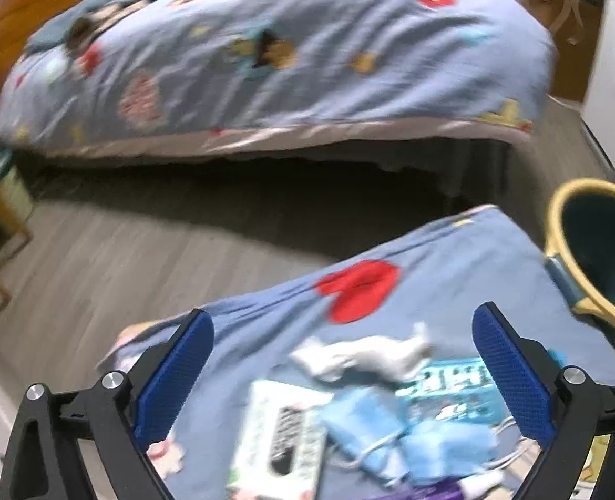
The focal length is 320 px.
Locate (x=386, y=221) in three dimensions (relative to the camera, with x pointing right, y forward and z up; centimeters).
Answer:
(17.6, 71.0, 6.4)

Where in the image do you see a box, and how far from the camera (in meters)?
[275,451], 0.235 meters

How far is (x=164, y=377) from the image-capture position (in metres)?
0.079

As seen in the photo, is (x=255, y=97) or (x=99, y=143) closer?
(x=255, y=97)

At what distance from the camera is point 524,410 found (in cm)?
6.5

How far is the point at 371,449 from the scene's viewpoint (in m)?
0.217

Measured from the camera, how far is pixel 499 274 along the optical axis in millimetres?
317

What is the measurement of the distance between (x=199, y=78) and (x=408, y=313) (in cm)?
57.7

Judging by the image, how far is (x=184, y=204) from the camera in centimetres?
85.0

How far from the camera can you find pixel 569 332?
25.3 cm

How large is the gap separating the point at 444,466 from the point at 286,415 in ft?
0.452

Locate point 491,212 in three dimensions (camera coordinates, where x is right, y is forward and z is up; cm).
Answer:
(24.1, 37.5, 4.6)

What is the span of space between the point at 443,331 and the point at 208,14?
2.224 feet

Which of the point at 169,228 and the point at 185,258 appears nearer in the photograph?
the point at 185,258

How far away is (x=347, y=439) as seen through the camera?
227 mm

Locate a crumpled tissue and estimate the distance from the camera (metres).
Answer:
(365,356), 0.267 metres

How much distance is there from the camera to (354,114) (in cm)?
46.6

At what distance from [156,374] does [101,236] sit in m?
0.954

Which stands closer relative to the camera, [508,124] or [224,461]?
[224,461]
